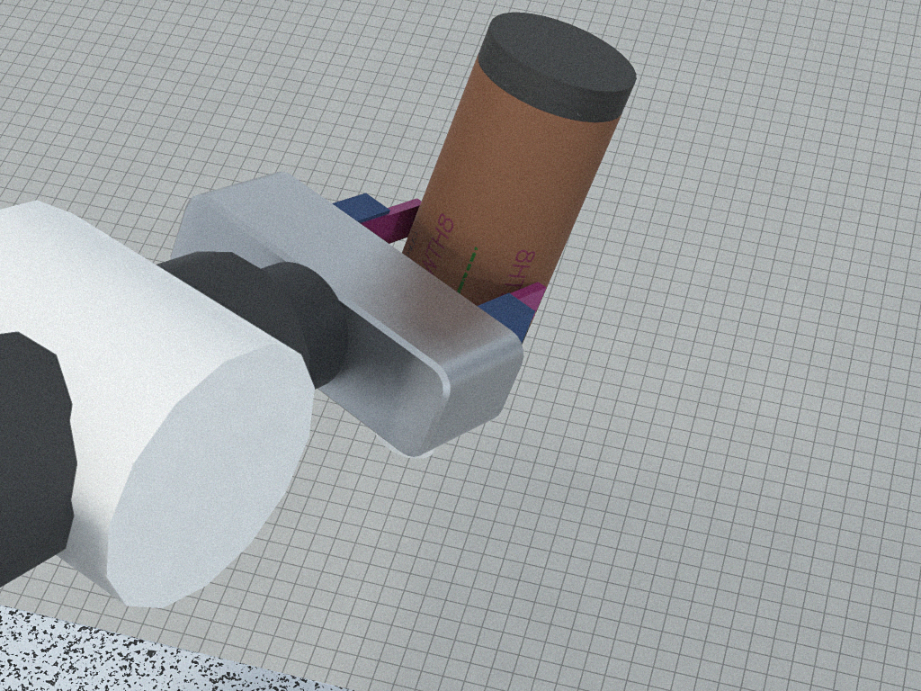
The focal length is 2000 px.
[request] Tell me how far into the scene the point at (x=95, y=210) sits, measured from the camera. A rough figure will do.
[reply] 259 cm
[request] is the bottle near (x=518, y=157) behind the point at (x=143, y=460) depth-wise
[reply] yes
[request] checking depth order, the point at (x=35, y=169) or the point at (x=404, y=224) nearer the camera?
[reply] the point at (x=404, y=224)
